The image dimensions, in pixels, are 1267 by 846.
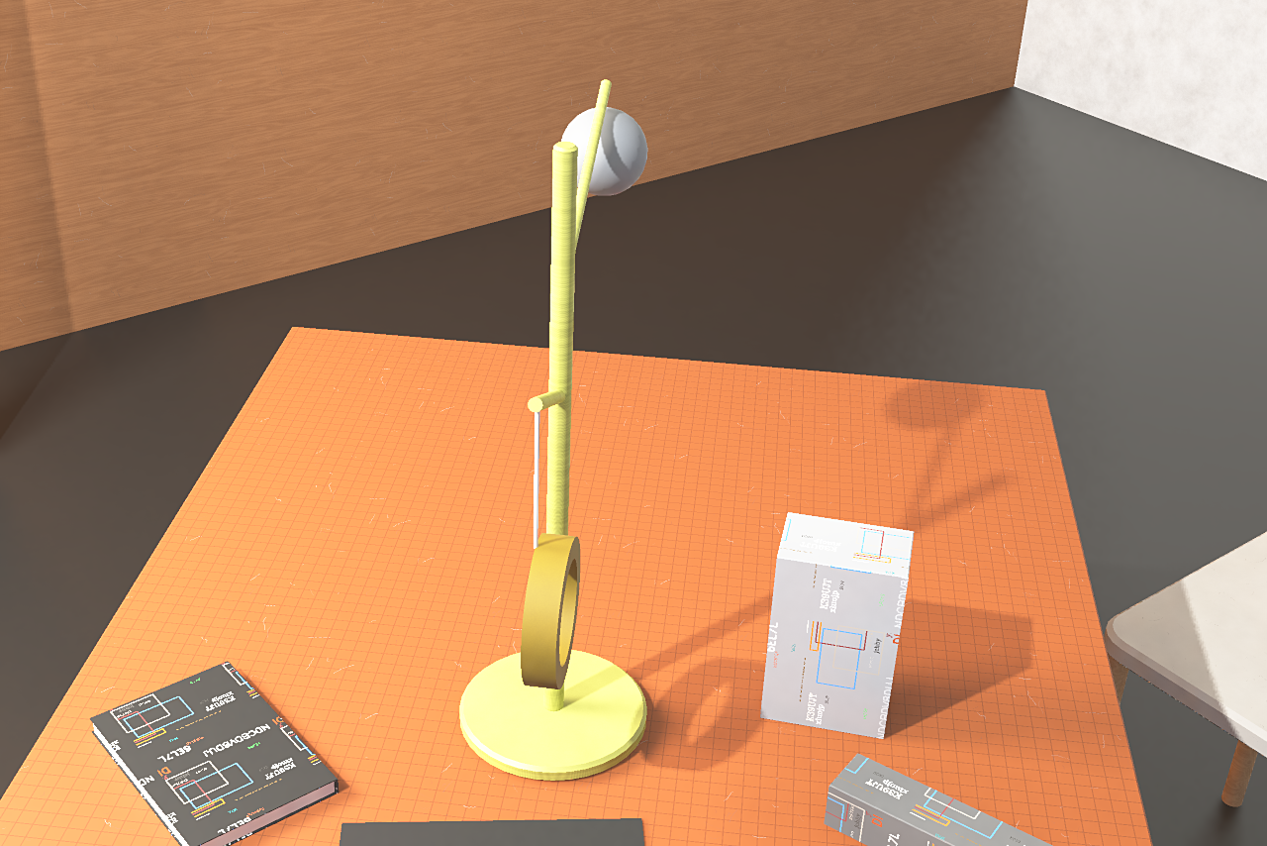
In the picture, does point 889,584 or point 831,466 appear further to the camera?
point 831,466

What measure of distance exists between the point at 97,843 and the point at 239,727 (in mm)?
138

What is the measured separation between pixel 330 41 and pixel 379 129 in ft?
0.780

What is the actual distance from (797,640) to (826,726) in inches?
3.42

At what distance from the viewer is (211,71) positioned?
3.239m

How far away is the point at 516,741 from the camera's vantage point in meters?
1.273

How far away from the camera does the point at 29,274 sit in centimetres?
318.4

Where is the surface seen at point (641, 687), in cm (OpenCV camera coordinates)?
(0.7, 21.8, 135.7)

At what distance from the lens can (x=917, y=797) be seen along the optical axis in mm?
1200

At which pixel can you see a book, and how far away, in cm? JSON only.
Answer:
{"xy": [213, 758], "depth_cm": 124.2}

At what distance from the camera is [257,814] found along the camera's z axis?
1193 millimetres

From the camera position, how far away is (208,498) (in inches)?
61.80

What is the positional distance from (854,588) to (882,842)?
0.615 ft

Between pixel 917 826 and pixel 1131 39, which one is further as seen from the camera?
pixel 1131 39

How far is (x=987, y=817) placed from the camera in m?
1.186

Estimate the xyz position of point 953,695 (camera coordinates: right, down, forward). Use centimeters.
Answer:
(26.7, 22.7, 136.3)

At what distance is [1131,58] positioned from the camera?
4.501 metres
